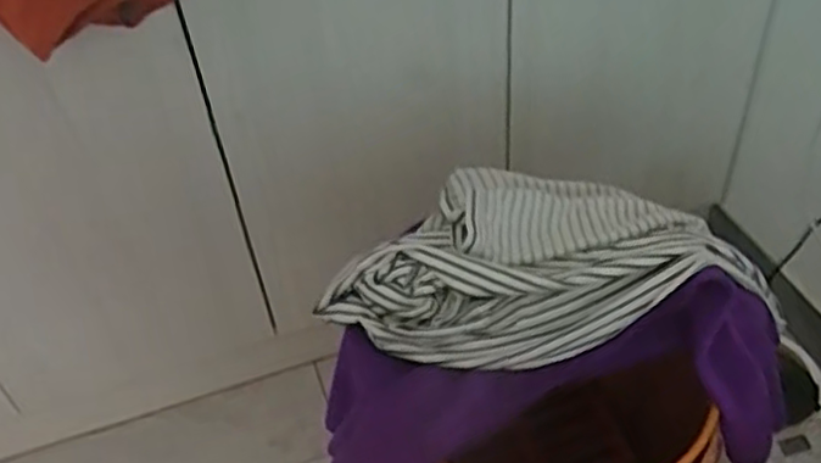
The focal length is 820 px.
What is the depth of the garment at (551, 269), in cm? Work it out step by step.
Edges: (315, 307), (779, 307)
Actual size ~ 42.2 cm
Size in pixels = 779 - 315 = 464 px
Depth = focal length * actual size / size in pixels = 820 * 42.2 / 464 = 74.6 cm
